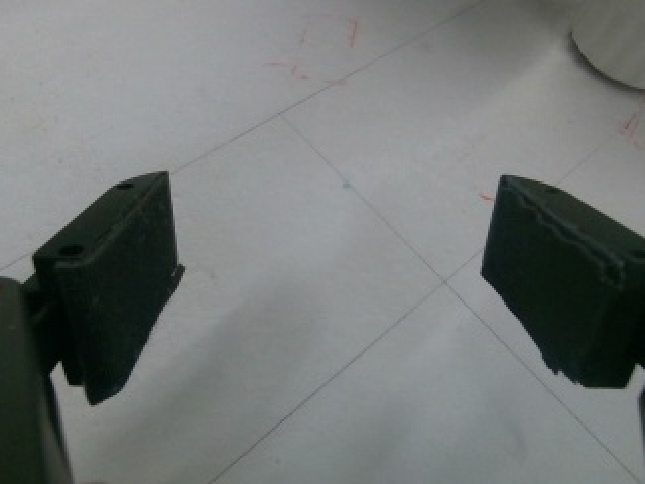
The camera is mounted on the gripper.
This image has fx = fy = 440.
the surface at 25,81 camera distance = 17.2 centimeters.
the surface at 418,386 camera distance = 13.5 centimeters.
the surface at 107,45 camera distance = 18.7 centimeters.
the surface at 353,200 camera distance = 16.4 centimeters.
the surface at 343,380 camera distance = 13.3 centimeters.
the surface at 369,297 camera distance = 14.7 centimeters.
